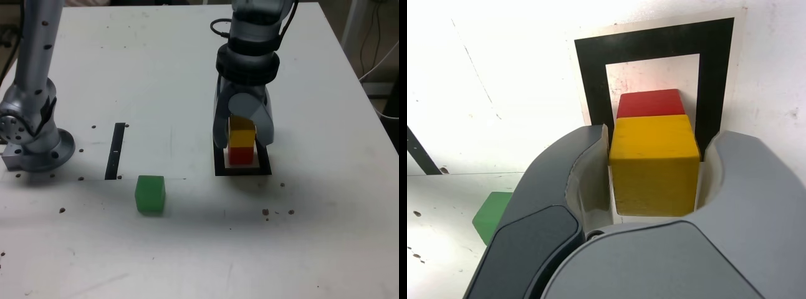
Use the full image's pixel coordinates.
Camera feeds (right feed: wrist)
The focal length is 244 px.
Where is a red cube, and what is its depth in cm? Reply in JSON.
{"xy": [650, 103], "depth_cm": 15.5}
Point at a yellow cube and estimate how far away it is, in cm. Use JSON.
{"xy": [654, 164], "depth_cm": 10.9}
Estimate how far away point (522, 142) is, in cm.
21.4
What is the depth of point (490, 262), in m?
0.062
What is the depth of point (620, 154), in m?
0.114
